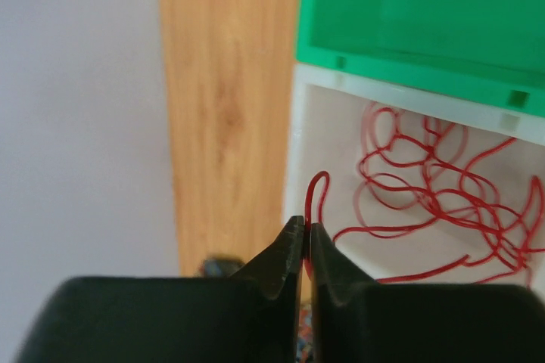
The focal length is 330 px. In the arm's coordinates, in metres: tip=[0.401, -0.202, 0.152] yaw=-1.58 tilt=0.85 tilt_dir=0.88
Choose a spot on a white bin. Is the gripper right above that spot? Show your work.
White bin: pixel (450, 106)
Where the gripper would land: (428, 162)
Error right in the image ≈ 0.036 m
Error up in the image ≈ 0.052 m
Image right, in the arm's axes = (cos(yaw), sin(yaw)) = (cos(-1.58), sin(-1.58)) = (-0.009, -1.000)
Image up, in the arm's axes = (-sin(yaw), cos(yaw)) = (1.000, -0.009)
Move = error right × image right + error up × image up = 0.036 × (-0.009, -1.000) + 0.052 × (1.000, -0.009) = (0.052, -0.036) m
Goal = tip + move = (0.401, -0.202) + (0.052, -0.036) = (0.453, -0.238) m
Length of the move = √(0.052² + (-0.036)²) = 0.063 m
Lined up (within 0.02 m)? 0.063 ≥ 0.02, so no
